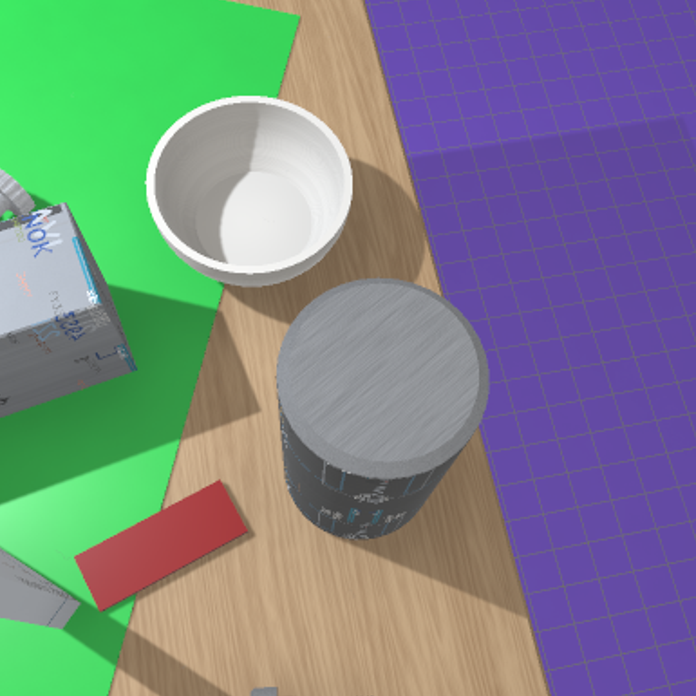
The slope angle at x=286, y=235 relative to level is 0°.
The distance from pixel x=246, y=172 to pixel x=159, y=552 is 189 millimetres.
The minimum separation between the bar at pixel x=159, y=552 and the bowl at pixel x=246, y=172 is 86 millimetres.
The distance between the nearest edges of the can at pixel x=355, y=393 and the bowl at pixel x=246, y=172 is 51 millimetres.
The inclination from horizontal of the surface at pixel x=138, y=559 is 0°.
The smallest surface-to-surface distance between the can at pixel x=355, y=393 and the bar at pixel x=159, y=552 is 23 millimetres.
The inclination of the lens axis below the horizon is 67°.
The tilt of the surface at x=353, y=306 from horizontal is 0°.
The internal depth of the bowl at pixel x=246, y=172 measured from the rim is 33 millimetres.
